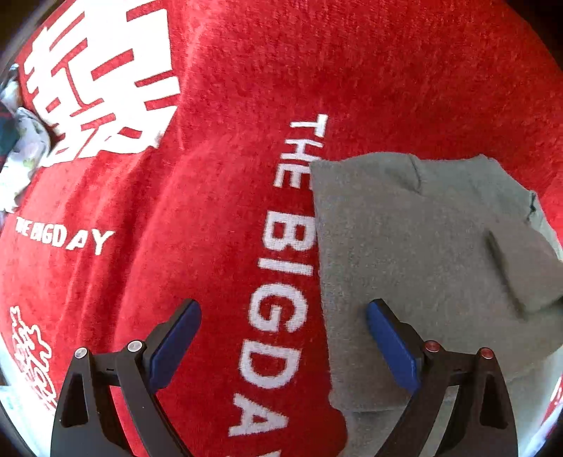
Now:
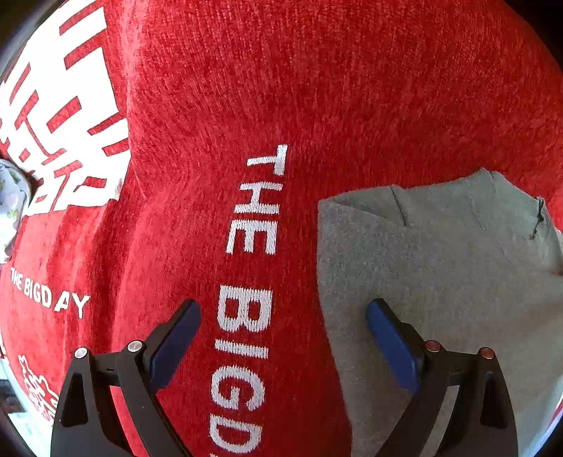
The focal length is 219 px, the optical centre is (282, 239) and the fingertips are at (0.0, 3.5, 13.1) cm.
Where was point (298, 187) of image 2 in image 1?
[335, 147]
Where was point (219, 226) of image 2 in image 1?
[267, 167]
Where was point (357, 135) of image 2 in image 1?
[384, 113]
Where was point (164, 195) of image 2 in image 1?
[208, 145]
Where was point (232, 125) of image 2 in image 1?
[284, 92]
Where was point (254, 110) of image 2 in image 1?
[306, 82]
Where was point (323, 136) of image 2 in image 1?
[357, 111]
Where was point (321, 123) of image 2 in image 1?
[357, 101]
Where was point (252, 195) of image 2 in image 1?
[297, 147]
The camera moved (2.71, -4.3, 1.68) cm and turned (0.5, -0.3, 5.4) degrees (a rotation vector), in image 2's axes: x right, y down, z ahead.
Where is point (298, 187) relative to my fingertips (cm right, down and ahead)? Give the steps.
Match in image 1: (335, 147)
Lens distortion: too large to triangulate
Estimated depth: about 14.8 cm
Right of the camera = (x - centre x) * depth / focal length = (298 - 282) * 14.8 / 219 = 1.1 cm
Down from the camera = (y - centre y) * depth / focal length = (187 - 239) * 14.8 / 219 = -3.5 cm
From the fingertips = (right, down, depth) - fingertips = (1.1, -3.5, 14.8) - (0.0, 3.5, 13.1) = (1.1, -7.0, 1.7) cm
Between the fingers? no
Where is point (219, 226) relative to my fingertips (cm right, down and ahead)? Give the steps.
Match in image 1: (267, 167)
Lens distortion: small
Corrected for the turn = (267, 167) rotated by (-0.5, 0.3, -5.4) degrees = (262, 171)
Disparity in y = 171 - 226 = -55 px
Pixels from centre = 171 - 239 = -68 px
Depth = (focal length * move down - pixels from centre * move ahead) / disparity = (219 * (-4.3) - (-68) * 1.68) / (-55) = (-941.7 - (-114.24)) / (-55) = -827.46 / (-55) = 15.0 cm
Right of the camera: about -4.5 cm
Down from the camera: about -0.9 cm
From the fingertips = (right, down, depth) - fingertips = (-4.5, -0.9, 15.0) - (0.0, 3.5, 13.1) = (-4.5, -4.4, 1.9) cm
Between the fingers? no
